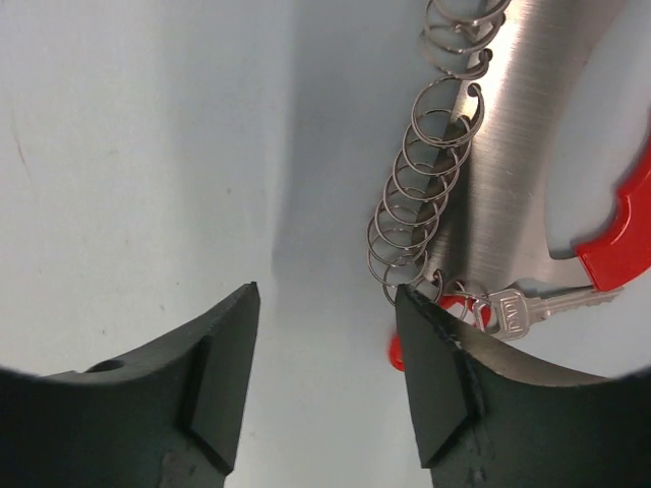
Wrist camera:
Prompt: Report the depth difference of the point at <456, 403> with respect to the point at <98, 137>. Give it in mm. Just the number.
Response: -90

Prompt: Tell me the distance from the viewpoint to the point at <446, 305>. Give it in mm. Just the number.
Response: 160

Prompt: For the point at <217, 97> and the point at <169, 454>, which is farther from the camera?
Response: point at <217, 97>

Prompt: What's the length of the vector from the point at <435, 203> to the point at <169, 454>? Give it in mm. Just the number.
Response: 116

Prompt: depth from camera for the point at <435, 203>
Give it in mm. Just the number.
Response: 147

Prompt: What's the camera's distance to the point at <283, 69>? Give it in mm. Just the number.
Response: 138

